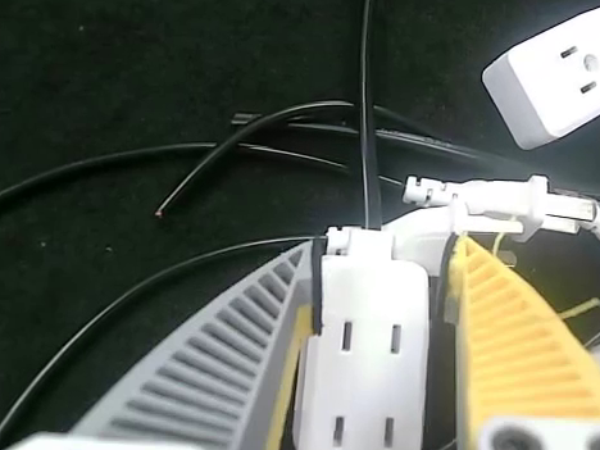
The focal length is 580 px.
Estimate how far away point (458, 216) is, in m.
0.151
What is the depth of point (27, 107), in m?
0.150
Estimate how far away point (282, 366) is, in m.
0.101
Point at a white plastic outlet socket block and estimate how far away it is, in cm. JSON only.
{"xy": [580, 68], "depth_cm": 17.4}
